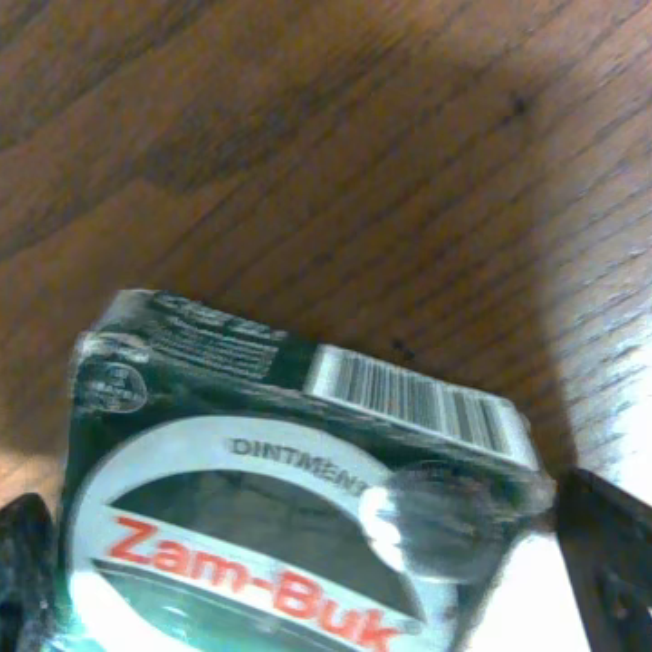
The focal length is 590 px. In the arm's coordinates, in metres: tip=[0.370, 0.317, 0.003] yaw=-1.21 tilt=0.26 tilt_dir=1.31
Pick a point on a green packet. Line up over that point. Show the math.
Green packet: at (308, 488)
Going straight down, the gripper lands at: (292, 538)
Error right in the image ≈ 0.005 m
Error up in the image ≈ 0.017 m
Image right, in the arm's axes = (cos(yaw), sin(yaw)) = (cos(-1.21), sin(-1.21)) = (0.353, -0.936)
Image up, in the arm's axes = (-sin(yaw), cos(yaw)) = (0.936, 0.353)
Move = error right · image right + error up · image up = 0.005 · (0.353, -0.936) + 0.017 · (0.936, 0.353) = (0.018, 0.001) m
New position = tip + move = (0.370, 0.317) + (0.018, 0.001) = (0.388, 0.318) m
Length of the move = √(0.018² + 0.001²) = 0.018 m
Lined up before moving (within 0.02 m)? 0.018 < 0.02, so yes
